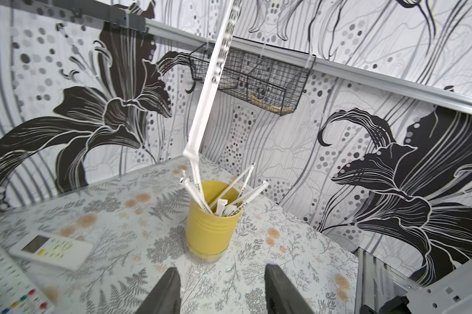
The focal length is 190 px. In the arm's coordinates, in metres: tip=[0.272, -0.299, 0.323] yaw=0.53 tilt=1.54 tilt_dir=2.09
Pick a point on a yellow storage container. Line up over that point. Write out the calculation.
Yellow storage container: at (210, 230)
Going straight down, the gripper lands: below the image
Offset right in the image ≈ 0.033 m
Offset up in the image ≈ 0.214 m
Image right, in the arm's axes = (cos(yaw), sin(yaw)) = (cos(0.53), sin(0.53)) = (0.863, 0.506)
Image up, in the arm's axes = (-sin(yaw), cos(yaw)) = (-0.506, 0.863)
Move = offset right · image right + offset up · image up = 0.033 · (0.863, 0.506) + 0.214 · (-0.506, 0.863) = (-0.080, 0.201) m
New position = tip + move = (0.272, -0.299) + (-0.080, 0.201) = (0.192, -0.098) m
Length of the move = √((-0.080)² + 0.201²) = 0.216 m
Lined up to begin with (within 0.02 m)? 0.216 ≥ 0.02, so no
